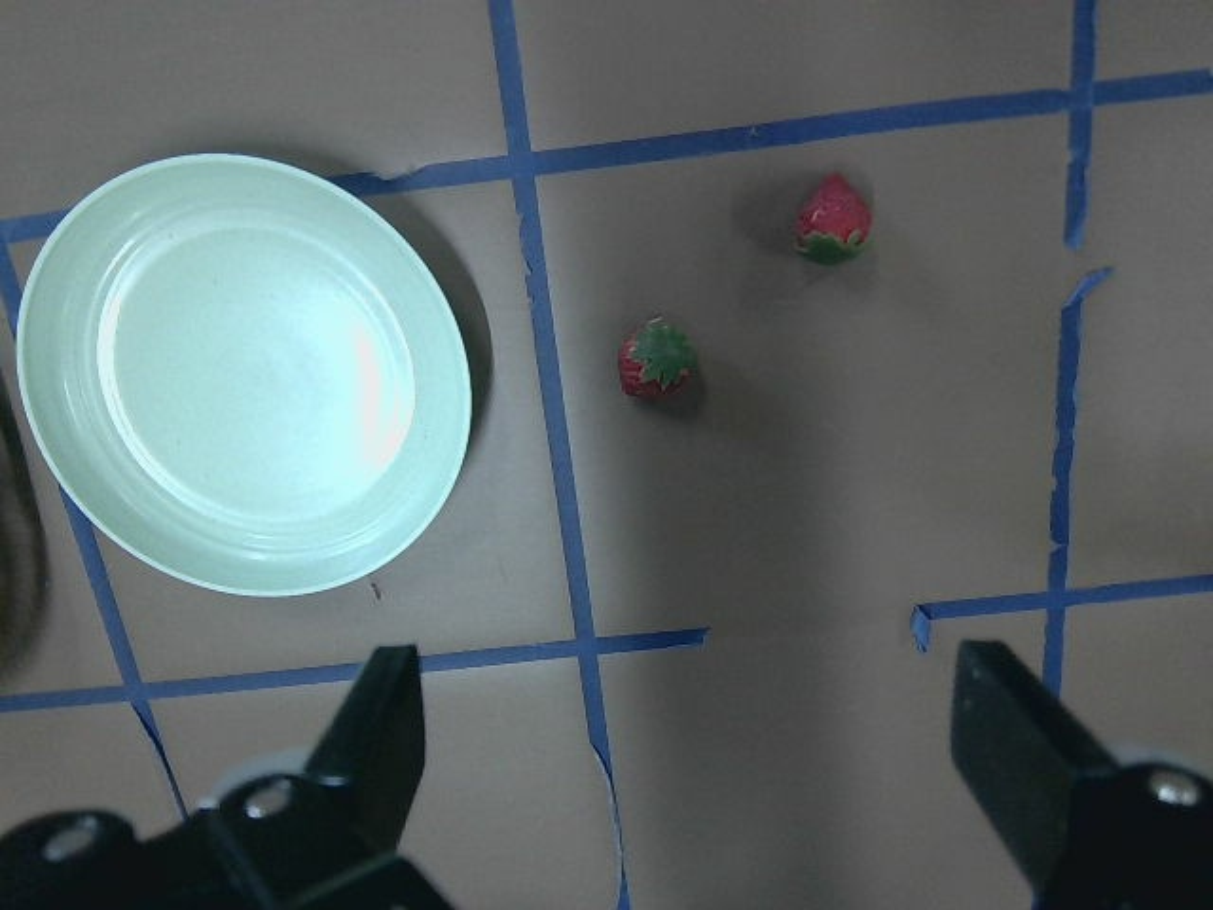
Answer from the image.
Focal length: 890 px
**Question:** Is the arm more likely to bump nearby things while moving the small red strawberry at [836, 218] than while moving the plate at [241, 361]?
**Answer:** no

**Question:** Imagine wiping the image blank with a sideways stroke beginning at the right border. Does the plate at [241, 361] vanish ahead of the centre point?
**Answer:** no

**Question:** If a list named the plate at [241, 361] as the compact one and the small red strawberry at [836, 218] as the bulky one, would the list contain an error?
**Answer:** yes

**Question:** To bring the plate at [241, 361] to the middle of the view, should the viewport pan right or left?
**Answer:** left

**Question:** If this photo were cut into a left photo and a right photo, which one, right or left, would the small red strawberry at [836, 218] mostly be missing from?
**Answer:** left

